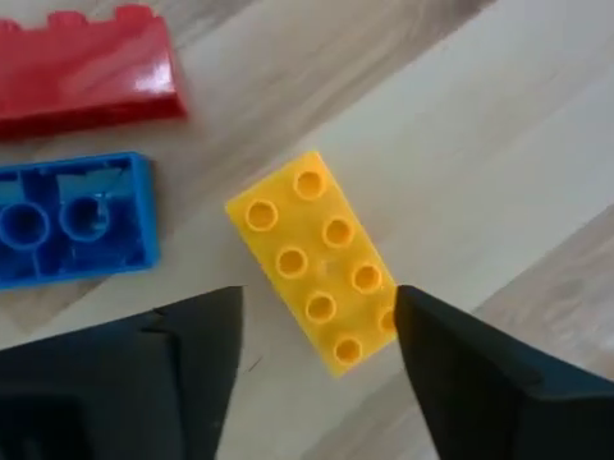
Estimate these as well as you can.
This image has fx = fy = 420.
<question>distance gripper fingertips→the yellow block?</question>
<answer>Around 2.3 cm.</answer>
